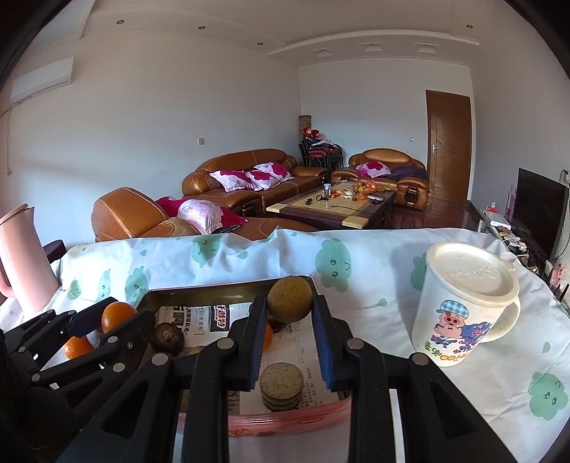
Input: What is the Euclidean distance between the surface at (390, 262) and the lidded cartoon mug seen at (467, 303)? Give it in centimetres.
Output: roughly 13.6 cm
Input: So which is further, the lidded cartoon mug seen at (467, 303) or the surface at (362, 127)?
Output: the surface at (362, 127)
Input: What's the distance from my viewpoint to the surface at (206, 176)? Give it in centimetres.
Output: Depth: 235.4 cm.
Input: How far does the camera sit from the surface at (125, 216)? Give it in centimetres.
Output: Its depth is about 97.6 cm.
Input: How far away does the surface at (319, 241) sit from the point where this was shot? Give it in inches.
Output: It's about 10.7 in away.
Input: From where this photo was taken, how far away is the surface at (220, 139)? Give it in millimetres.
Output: 2734 mm.
